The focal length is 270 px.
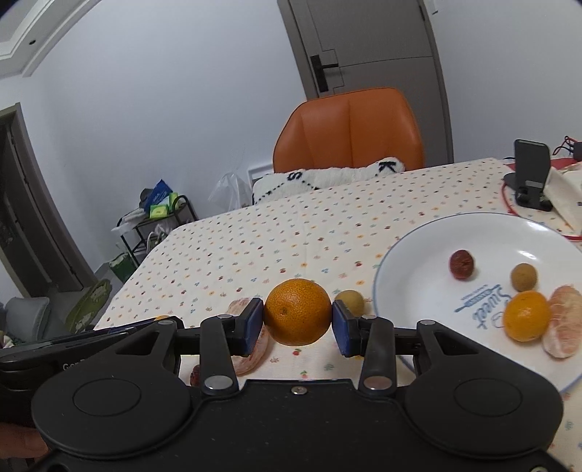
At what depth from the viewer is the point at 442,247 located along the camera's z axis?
0.240 m

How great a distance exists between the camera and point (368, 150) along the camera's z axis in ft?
2.434

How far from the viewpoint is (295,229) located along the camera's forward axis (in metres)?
0.402

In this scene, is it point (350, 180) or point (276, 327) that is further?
point (350, 180)

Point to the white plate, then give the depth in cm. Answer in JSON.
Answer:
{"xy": [400, 269], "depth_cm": 22.6}

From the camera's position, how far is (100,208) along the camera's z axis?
195.4cm

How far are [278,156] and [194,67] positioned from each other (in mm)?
1171

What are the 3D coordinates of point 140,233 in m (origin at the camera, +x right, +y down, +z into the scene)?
(-1.274, -0.050, 1.912)

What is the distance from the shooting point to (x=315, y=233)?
0.376 meters

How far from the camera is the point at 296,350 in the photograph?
0.218 m

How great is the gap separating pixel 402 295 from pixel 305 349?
0.093 metres

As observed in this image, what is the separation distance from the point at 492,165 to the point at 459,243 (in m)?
0.309

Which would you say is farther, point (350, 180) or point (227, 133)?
point (227, 133)

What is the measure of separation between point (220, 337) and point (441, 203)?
1.179ft

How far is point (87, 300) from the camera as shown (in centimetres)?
194.5

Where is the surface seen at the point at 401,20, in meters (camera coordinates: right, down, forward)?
(0.615, -1.318, 1.150)

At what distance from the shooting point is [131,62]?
4.376 feet

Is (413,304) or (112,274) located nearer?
(413,304)
